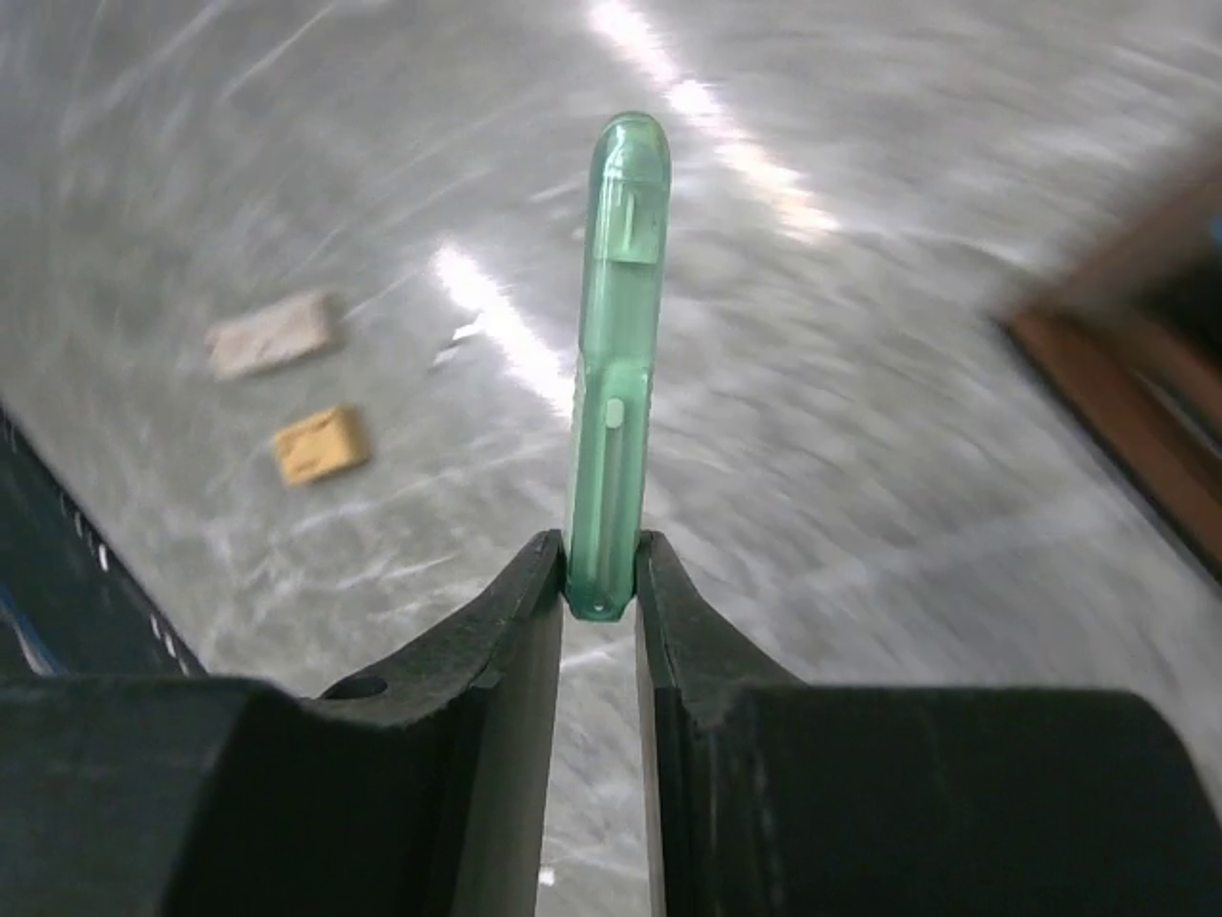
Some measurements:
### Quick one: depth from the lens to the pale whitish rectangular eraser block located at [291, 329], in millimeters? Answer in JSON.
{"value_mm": 285}

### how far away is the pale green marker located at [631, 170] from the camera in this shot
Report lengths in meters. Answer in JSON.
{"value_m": 0.117}

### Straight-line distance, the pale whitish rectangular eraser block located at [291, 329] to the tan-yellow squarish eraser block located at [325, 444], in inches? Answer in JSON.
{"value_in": 1.8}

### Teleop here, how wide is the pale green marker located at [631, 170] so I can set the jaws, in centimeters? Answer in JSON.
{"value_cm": 1.2}

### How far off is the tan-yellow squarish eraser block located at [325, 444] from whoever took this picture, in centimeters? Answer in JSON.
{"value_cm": 28.4}

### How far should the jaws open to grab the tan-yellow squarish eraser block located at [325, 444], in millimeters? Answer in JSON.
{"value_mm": 23}

